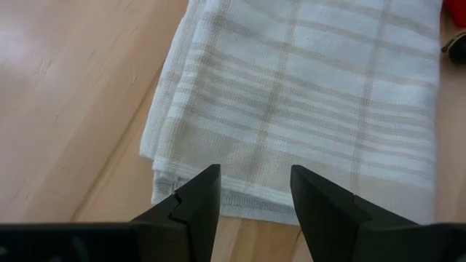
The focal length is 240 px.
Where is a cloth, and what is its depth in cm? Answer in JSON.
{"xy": [306, 102], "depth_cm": 15.6}
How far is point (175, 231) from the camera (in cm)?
4.9
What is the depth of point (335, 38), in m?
0.162
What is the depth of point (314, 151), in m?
0.150
